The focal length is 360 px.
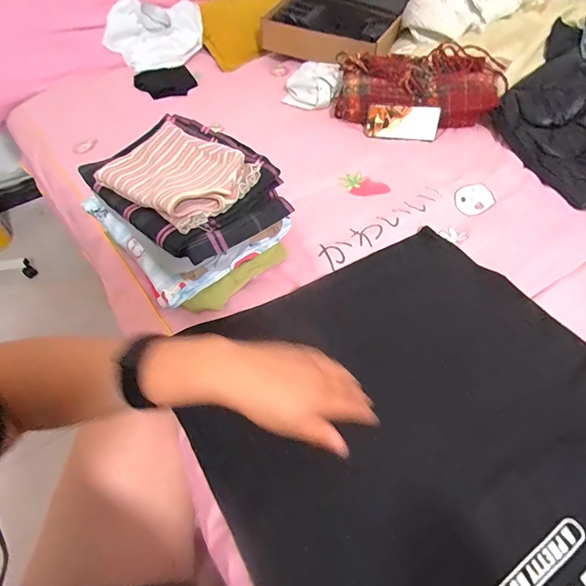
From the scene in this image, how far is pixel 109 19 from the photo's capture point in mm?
1008

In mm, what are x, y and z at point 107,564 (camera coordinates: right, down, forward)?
(-196, 286, 379)

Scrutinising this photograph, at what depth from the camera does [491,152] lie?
0.738m

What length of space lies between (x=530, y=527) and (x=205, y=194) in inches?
19.61

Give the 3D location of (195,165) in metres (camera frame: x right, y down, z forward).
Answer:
(-0.135, -0.177, 0.500)

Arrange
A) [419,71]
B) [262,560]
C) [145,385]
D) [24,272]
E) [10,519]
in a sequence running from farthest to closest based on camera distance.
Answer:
[24,272] > [419,71] > [10,519] > [262,560] > [145,385]

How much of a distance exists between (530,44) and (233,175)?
80.8cm

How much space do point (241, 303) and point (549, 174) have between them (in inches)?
24.97

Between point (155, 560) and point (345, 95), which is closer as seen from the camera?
point (155, 560)

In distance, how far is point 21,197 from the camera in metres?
1.551

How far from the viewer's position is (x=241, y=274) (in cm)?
54.3

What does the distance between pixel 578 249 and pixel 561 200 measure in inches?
5.04

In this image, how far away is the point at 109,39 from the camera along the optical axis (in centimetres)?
104.4

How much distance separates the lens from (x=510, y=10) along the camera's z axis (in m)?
0.963

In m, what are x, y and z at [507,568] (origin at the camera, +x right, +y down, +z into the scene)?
(0.196, 0.252, 0.328)

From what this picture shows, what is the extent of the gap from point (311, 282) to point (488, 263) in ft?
0.891

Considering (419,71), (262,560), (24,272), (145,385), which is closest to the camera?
(145,385)

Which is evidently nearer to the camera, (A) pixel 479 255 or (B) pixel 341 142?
(A) pixel 479 255

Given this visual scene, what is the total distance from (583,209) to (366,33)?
32.45 inches

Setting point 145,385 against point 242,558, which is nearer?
point 145,385

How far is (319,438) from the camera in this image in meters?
0.316

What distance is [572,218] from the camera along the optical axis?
24.45 inches

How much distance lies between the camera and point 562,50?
2.555ft
